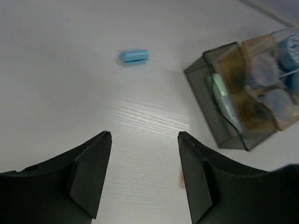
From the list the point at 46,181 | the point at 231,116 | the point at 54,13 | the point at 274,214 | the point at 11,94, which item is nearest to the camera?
the point at 274,214

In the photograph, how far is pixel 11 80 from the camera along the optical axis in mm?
232

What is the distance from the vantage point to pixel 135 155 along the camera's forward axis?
269 mm

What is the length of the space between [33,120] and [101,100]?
89mm

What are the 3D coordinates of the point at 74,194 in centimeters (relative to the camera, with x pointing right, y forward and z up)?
(-3.5, 8.2, -3.6)

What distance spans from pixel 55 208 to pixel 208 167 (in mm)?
62

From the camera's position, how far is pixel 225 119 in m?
0.28

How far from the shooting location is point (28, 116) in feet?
0.76

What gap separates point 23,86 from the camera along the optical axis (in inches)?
9.25

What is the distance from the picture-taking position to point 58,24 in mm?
264

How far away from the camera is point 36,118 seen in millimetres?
234

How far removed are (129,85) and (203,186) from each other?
228mm

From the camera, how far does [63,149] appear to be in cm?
23.8

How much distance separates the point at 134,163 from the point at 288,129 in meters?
0.35

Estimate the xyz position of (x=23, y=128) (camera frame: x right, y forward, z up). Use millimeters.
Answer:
(-160, 227, -17)

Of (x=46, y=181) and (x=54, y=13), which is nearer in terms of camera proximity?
(x=46, y=181)

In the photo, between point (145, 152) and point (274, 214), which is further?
point (145, 152)

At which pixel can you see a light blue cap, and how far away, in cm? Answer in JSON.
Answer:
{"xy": [134, 56], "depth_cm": 27.6}
